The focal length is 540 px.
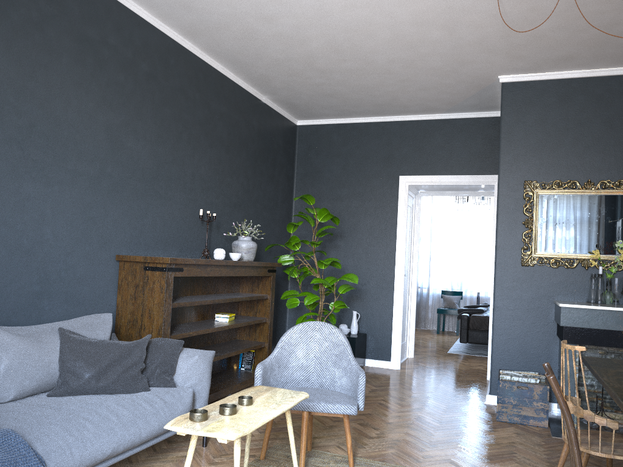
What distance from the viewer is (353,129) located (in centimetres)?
667

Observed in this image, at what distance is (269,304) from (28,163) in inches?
108

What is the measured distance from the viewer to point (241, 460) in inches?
125

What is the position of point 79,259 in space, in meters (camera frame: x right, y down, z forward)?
(-1.52, 0.11, 3.53)

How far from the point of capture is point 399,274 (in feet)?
20.8

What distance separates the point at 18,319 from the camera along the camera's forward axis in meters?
3.10

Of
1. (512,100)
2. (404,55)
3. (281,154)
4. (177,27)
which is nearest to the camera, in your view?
(177,27)

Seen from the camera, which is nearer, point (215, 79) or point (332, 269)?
point (215, 79)

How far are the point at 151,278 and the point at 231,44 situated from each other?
2136mm

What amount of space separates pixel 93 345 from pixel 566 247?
3882mm

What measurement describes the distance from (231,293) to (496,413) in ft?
8.64

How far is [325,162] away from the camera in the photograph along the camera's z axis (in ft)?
22.2

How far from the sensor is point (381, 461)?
3286 millimetres

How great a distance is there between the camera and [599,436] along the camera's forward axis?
2.50 metres

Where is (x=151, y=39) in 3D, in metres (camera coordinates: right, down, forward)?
(-1.23, -1.55, 4.13)

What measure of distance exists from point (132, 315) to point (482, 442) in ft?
8.52

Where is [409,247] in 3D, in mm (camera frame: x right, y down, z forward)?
(1290, 67, 7082)

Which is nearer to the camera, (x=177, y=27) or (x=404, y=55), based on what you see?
(x=177, y=27)

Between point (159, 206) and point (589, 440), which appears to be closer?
point (589, 440)

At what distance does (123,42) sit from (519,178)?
3500mm

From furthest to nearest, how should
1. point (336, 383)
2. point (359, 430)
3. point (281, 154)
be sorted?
point (281, 154) → point (359, 430) → point (336, 383)

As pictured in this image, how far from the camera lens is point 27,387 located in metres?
2.71

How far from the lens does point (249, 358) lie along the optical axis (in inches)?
210
